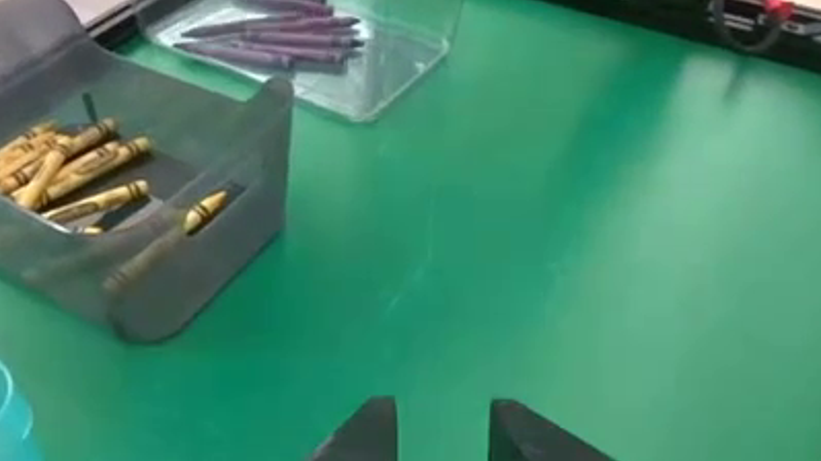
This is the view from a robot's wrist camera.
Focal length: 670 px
Query: Would a small leftward step of the gripper, as seen by the wrist camera, shrink its side-to-side gap to the yellow crayon @ 124,194?
[a] yes [b] no
Result: [a]
Query: If sunlight bounced off a mirror at the yellow crayon @ 124,194 and landed on the purple crayon @ 270,60, which way in the frame would the reflected light travel, right or left?
[a] right [b] left
Result: [a]
Query: Calling sorted(objects, key=lambda o: o.y) on pixel coordinates with y pointing down, which is last, the yellow crayon @ 124,194 or the purple crayon @ 270,60?
[a] the purple crayon [b] the yellow crayon
Result: [b]
Query: Would the purple crayon @ 270,60 get closer to the centre if the camera's view shifted left?
[a] no [b] yes
Result: [b]
